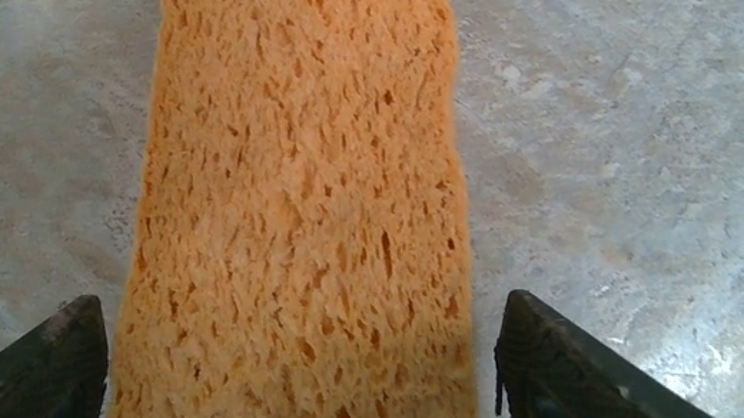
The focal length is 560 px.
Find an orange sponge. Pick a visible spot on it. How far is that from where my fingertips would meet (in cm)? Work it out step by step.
Where the fingertips would meet: at (302, 324), depth ≈ 9.6 cm
Orange sponge: at (305, 143), depth ≈ 8.5 cm
Ahead = object depth - fingertip depth = 8.5 - 9.6 = -1.1 cm
Right of the fingertips ≈ 0.0 cm
Down from the fingertips ≈ -3.1 cm
Distance = sqrt(ahead^2 + right^2 + down^2) = sqrt((-1.1)^2 + 0.0^2 + (-3.1)^2) = 3.3 cm
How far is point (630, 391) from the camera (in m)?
0.06
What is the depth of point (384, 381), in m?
0.08
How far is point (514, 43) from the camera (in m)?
0.12
